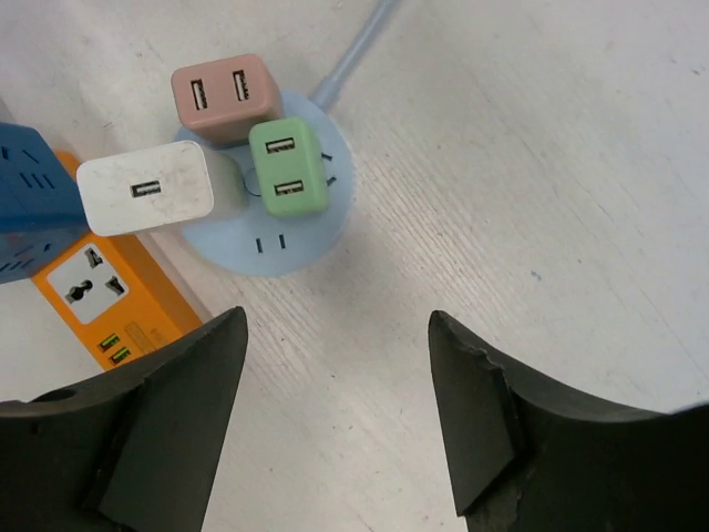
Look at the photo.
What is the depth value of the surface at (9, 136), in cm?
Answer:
The depth is 20.0 cm.
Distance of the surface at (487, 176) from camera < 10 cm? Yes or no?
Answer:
no
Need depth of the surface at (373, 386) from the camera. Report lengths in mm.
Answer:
I'd say 272 mm.
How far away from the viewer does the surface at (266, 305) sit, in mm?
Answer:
267 mm, roughly.
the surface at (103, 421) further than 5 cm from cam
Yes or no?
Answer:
yes
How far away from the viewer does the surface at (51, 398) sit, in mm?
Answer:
Roughly 75 mm.
